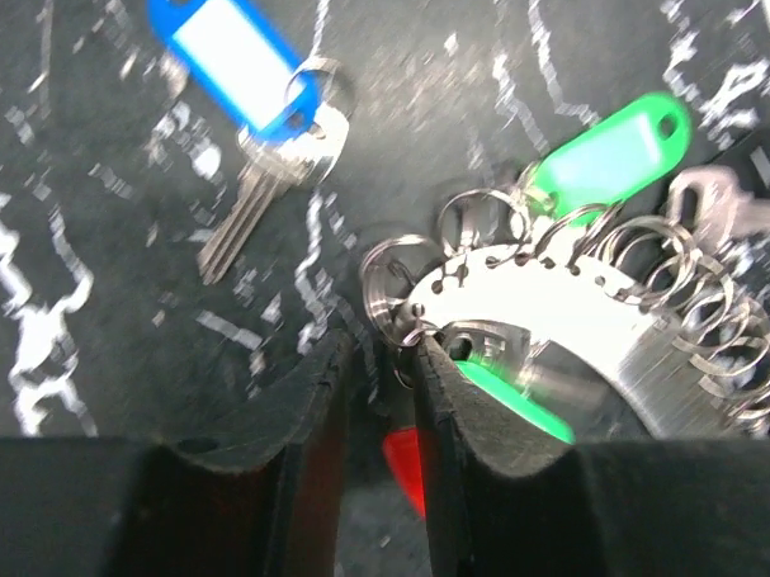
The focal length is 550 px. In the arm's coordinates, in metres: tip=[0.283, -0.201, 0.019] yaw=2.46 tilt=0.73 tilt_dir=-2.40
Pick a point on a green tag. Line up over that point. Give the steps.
Green tag: at (628, 151)
Where the gripper would land: (378, 340)
Error right in the picture: about 0.067 m
Error up in the picture: about 0.052 m
Picture right, in the arm's axes = (cos(yaw), sin(yaw)) = (cos(2.46), sin(2.46)) = (-0.777, 0.630)
Picture up, in the arm's axes = (-sin(yaw), cos(yaw)) = (-0.630, -0.777)
Move = error right * picture right + error up * picture up = 0.067 * (-0.777, 0.630) + 0.052 * (-0.630, -0.777) = (-0.085, 0.002) m
New position = tip + move = (0.283, -0.201) + (-0.085, 0.002) = (0.198, -0.199) m
Distance to move = sqrt((-0.085)^2 + 0.002^2) = 0.085 m
Lined up already (within 0.02 m)? 0.085 >= 0.02, so no
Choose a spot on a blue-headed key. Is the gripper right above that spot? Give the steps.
Blue-headed key: at (209, 24)
Where the gripper would land: (378, 340)
Error right in the picture: about -0.041 m
Error up in the picture: about 0.080 m
Picture right, in the arm's axes = (cos(yaw), sin(yaw)) = (cos(2.46), sin(2.46)) = (-0.777, 0.630)
Picture up, in the arm's axes = (-sin(yaw), cos(yaw)) = (-0.630, -0.777)
Move = error right * picture right + error up * picture up = -0.041 * (-0.777, 0.630) + 0.080 * (-0.630, -0.777) = (-0.019, -0.088) m
New position = tip + move = (0.283, -0.201) + (-0.019, -0.088) = (0.264, -0.289) m
Distance to move = sqrt((-0.019)^2 + (-0.088)^2) = 0.090 m
Lined up (within 0.02 m)? 0.090 >= 0.02, so no
